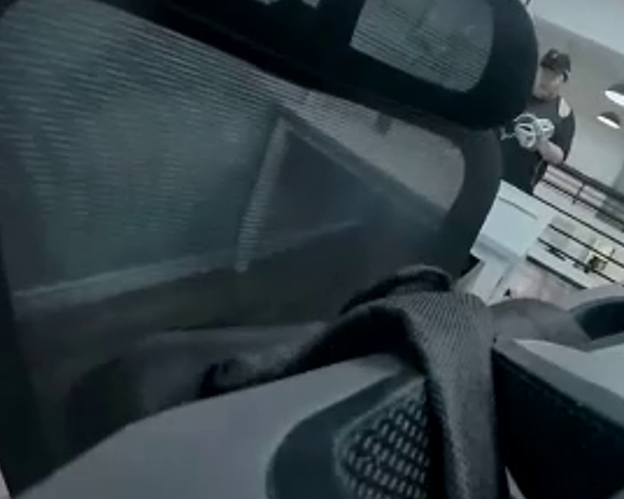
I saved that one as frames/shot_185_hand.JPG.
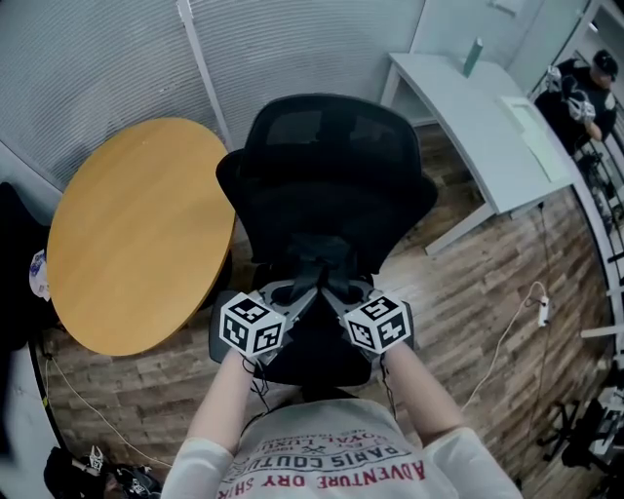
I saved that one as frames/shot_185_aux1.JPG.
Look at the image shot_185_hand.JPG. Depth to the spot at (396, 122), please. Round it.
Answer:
~12 in.
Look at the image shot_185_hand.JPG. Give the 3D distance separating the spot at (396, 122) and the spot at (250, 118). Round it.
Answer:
~5 in.
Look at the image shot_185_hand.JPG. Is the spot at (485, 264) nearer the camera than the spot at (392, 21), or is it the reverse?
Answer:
The spot at (392, 21).
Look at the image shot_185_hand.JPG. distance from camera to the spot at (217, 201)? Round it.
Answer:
~11 in.
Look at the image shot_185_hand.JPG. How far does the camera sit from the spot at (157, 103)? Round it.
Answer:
~9 in.
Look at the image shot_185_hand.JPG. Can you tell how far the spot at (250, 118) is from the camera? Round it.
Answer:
~10 in.
